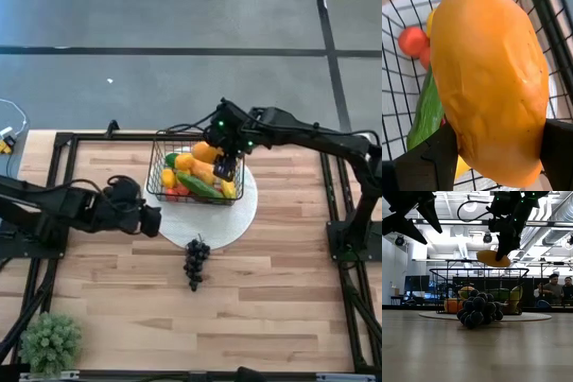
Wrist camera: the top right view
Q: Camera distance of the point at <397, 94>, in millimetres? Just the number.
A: 275
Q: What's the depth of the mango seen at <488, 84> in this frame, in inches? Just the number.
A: 3.0
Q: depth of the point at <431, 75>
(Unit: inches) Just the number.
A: 8.3
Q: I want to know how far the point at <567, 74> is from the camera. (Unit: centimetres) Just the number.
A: 29.3
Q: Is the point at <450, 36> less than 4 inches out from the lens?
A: Yep
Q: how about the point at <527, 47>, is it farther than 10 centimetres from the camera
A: Nope
